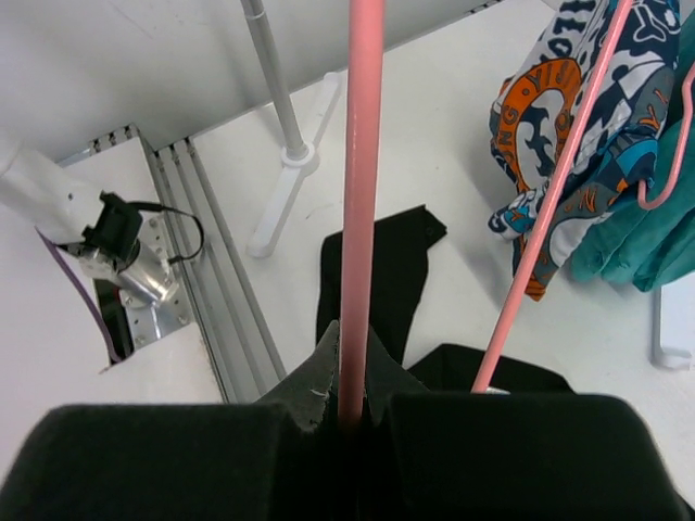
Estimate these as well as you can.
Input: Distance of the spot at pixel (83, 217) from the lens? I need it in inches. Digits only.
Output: 17.4
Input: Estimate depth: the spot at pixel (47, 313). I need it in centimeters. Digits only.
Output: 61.1
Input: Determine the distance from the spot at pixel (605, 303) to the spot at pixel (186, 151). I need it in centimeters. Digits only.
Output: 69.1
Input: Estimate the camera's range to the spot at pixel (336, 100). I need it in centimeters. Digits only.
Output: 73.9
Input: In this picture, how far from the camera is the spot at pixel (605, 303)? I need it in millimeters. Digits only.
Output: 511
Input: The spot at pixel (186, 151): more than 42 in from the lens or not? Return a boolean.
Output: false
